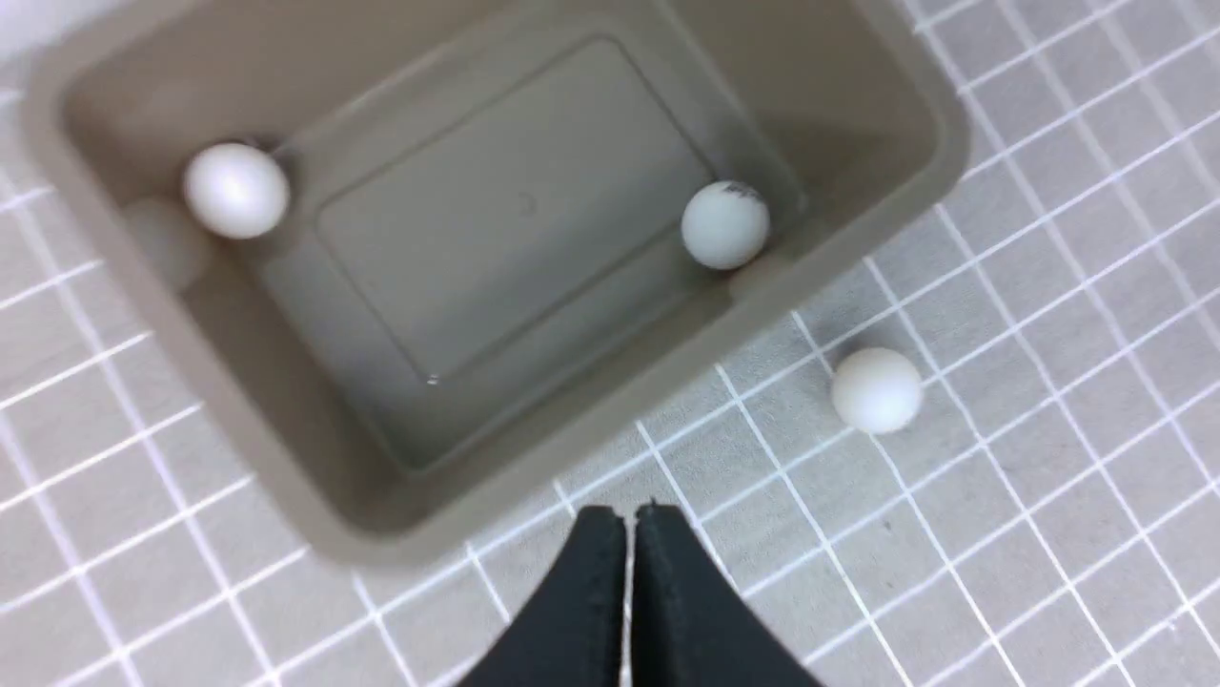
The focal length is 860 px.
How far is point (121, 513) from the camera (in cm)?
36.7
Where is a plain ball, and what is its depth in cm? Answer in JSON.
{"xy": [235, 190], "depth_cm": 36.0}
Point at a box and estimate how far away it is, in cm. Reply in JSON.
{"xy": [193, 343], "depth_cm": 29.5}
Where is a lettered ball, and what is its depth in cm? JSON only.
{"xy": [725, 223], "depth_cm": 39.9}
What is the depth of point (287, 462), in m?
0.294
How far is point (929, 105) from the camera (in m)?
0.358
